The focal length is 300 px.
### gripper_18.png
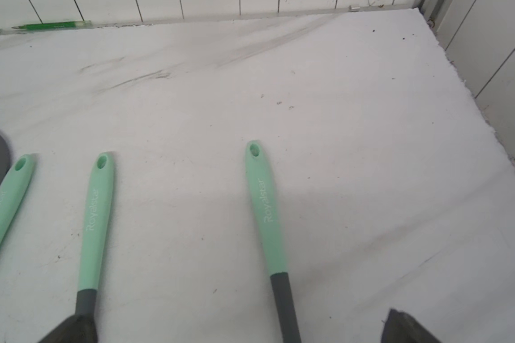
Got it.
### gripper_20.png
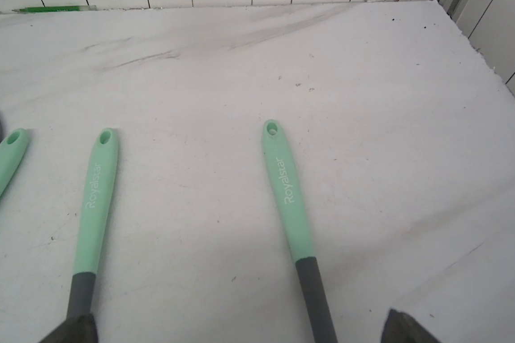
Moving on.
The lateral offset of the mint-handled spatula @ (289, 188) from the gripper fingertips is three centimetres to the right.
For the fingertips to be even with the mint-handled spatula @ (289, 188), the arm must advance eleven centimetres.
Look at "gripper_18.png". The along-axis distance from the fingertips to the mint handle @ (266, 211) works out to twelve centimetres.
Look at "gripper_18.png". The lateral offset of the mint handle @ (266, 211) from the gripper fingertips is two centimetres to the right.
